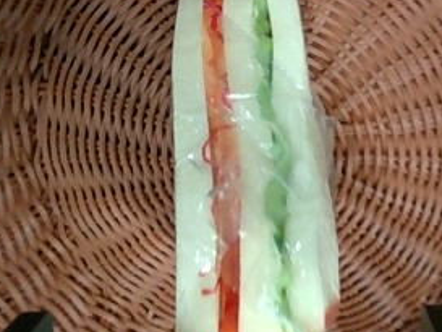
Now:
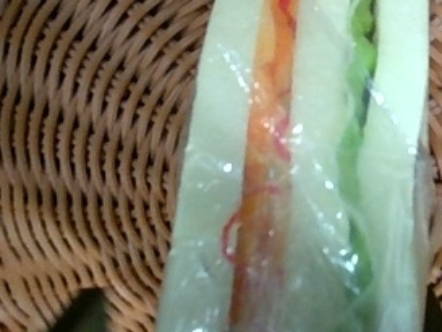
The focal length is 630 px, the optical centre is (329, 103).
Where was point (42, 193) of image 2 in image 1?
[95, 190]
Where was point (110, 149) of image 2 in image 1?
[132, 150]
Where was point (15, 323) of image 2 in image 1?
[93, 285]
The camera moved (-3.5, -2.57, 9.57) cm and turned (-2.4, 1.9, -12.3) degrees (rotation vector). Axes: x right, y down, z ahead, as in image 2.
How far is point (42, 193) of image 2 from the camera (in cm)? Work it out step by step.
Match in image 1: (95, 190)
Lens distortion: small
With the camera's turn undone = (95, 190) rotated by (2.4, -1.9, 12.3) degrees = (61, 110)
Shift in y = 110 - 193 = -83 px
Pixels from centre = 110 - 103 = 7 px
Depth = (focal length * move down - pixels from centre * move ahead) / shift = (630 * (-2.57) - 7 * 9.57) / (-83) = (-1619.1 - 66.99) / (-83) = -1686.09 / (-83) = 20.3 cm
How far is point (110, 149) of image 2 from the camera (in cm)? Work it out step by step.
Match in image 1: (132, 150)
Lens distortion: small
With the camera's turn undone = (132, 150) rotated by (2.4, -1.9, 12.3) degrees = (106, 78)
Shift in y = 78 - 149 = -71 px
Pixels from centre = 78 - 103 = -25 px
Depth = (focal length * move down - pixels from centre * move ahead) / shift = (630 * (-2.57) - (-25) * 9.57) / (-71) = (-1619.1 - (-239.25)) / (-71) = -1379.85 / (-71) = 19.4 cm
